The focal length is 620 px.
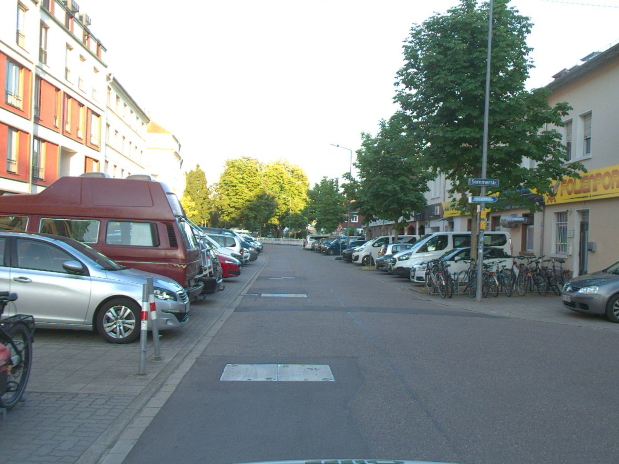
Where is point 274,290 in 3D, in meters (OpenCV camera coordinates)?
(-1.08, 1.74, 19.59)

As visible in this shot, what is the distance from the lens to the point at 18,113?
35.5 meters

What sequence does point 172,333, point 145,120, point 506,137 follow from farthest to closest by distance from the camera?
point 145,120
point 506,137
point 172,333

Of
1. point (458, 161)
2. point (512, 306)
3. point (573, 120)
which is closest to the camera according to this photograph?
point (512, 306)

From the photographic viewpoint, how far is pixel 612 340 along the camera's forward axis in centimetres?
1093

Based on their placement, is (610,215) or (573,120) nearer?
(610,215)

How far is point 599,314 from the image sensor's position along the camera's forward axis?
14.0 metres

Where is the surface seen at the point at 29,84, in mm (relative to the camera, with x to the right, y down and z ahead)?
(-16406, -8279, 36955)

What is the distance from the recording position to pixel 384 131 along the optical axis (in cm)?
3516

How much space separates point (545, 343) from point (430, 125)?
12.5 metres

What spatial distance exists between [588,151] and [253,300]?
1507 centimetres

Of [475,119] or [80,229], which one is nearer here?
[80,229]

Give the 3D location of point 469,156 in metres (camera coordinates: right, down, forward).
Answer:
(5.10, -2.28, 19.77)

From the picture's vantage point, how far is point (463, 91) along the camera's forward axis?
18762mm

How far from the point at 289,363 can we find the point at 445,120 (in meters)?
13.7

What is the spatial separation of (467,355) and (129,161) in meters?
58.3

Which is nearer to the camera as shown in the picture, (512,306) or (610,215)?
(512,306)

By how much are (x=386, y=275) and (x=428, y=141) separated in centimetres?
903

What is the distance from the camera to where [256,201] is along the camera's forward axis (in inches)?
2706

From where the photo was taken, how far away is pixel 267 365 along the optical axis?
7.91m

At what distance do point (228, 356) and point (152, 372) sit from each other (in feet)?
4.72

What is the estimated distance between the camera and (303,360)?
816 cm

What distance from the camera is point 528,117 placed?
2009cm
